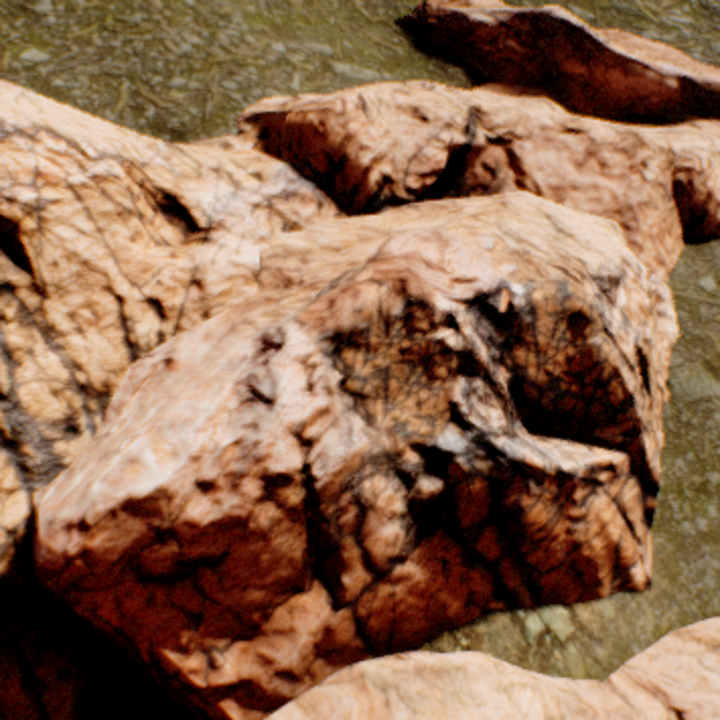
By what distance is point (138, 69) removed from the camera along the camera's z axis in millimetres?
25567

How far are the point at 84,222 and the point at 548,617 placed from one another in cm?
1519

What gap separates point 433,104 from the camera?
2287 centimetres

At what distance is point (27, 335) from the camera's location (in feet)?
53.1

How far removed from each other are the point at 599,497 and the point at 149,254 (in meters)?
13.6

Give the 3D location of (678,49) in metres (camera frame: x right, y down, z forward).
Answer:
(16.07, -15.60, 30.75)

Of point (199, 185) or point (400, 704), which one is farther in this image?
point (199, 185)

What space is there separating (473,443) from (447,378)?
61.1 inches

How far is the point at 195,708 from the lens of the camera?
14196 millimetres

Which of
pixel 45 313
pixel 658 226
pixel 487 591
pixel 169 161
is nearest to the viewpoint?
pixel 487 591

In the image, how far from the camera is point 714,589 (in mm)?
17206

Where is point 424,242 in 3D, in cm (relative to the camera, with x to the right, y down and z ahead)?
(176, -308, 1676)

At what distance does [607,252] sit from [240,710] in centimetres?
1419

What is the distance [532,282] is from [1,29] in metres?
23.5

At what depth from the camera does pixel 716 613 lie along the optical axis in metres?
16.9

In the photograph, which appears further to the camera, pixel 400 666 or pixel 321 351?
pixel 321 351

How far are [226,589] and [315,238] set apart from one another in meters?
11.0

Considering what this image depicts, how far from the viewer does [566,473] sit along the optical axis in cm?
1496

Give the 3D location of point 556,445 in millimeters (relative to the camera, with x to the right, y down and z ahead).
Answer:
(4981, 2122, 15899)

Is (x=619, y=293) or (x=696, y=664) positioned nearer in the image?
(x=696, y=664)

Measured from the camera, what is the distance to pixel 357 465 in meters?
13.8

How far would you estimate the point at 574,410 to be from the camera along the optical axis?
1603 cm

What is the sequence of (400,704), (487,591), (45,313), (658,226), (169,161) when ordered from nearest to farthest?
(400,704) < (487,591) < (45,313) < (169,161) < (658,226)
